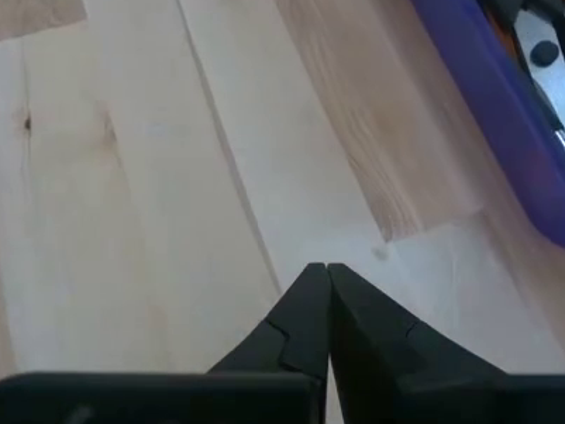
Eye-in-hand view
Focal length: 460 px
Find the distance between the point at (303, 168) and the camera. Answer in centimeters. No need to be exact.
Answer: approximately 19cm
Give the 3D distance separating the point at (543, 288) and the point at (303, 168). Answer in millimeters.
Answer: approximately 102mm
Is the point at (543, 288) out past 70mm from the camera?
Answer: yes
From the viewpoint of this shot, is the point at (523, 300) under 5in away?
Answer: no
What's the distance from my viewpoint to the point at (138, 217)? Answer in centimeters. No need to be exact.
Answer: approximately 18cm
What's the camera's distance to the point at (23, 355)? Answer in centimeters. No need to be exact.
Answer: approximately 16cm
